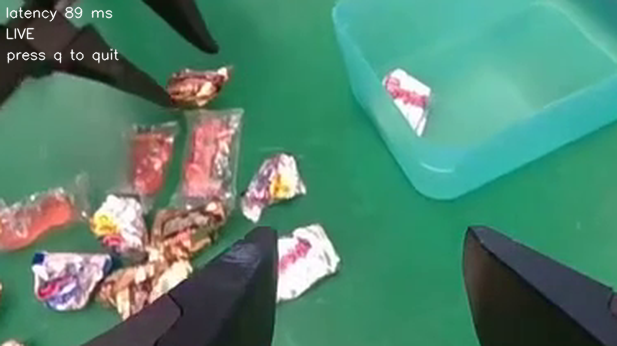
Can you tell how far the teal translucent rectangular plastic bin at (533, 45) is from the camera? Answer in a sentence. Seen from the camera, the teal translucent rectangular plastic bin at (533, 45) lies at a depth of 14.2 in.
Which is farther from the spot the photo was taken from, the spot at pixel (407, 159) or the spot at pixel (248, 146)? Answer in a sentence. Looking at the spot at pixel (407, 159) and the spot at pixel (248, 146), the one further back is the spot at pixel (248, 146).
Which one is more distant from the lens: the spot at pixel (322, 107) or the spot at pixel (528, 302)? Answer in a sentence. Comparing the spot at pixel (322, 107) with the spot at pixel (528, 302), the object at greater depth is the spot at pixel (322, 107).
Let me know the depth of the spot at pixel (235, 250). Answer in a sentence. The camera is separated from the spot at pixel (235, 250) by 3.6 in.
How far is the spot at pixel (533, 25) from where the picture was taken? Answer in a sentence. From where the picture was taken, the spot at pixel (533, 25) is about 14.5 in away.
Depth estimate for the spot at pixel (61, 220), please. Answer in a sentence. The spot at pixel (61, 220) appears at a camera distance of 12.9 in.
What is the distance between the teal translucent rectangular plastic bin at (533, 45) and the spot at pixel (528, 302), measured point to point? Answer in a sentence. As the crow flies, the teal translucent rectangular plastic bin at (533, 45) to the spot at pixel (528, 302) is 12.8 in.
